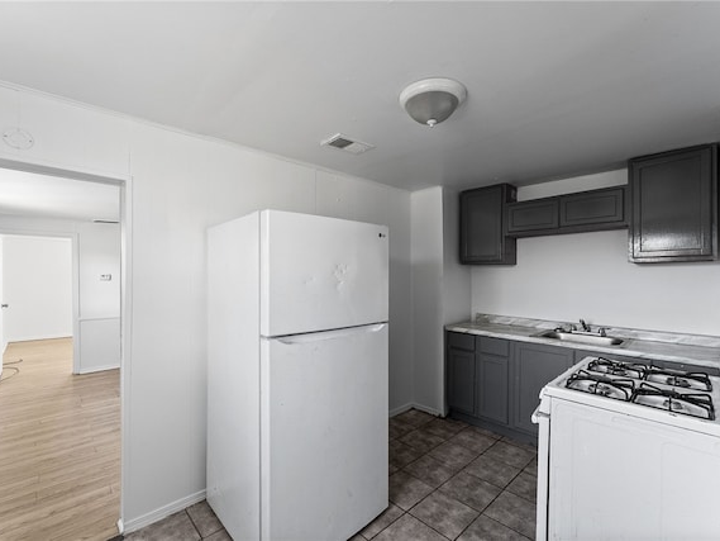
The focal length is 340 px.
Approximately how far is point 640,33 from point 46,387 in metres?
6.22

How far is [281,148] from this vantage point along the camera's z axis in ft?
7.72

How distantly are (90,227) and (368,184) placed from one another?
4.60m

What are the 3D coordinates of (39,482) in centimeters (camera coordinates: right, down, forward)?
(-216, 143, 234)

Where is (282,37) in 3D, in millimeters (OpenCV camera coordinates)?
(-280, -851, 1245)

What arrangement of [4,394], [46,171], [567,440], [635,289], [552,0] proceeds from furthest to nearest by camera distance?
[4,394]
[635,289]
[46,171]
[567,440]
[552,0]

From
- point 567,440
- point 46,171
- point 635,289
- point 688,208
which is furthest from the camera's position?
point 635,289

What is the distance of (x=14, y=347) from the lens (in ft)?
21.7

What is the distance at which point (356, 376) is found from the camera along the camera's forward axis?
183 cm

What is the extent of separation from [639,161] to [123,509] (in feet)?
12.9

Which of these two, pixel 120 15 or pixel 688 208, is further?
pixel 688 208

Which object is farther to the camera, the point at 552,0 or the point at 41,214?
the point at 41,214

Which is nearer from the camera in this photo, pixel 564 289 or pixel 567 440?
pixel 567 440

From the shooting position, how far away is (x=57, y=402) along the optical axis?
12.4 feet

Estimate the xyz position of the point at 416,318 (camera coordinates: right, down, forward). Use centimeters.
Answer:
(60, 50, 350)

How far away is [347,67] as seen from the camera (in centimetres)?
142

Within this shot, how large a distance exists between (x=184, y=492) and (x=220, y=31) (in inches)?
94.9

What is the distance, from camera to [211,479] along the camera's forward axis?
2.03m

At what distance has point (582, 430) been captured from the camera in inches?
52.4

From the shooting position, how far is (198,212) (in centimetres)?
213

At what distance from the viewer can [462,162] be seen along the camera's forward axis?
2613 millimetres

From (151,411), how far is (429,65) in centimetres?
227

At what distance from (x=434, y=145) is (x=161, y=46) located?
1.59m
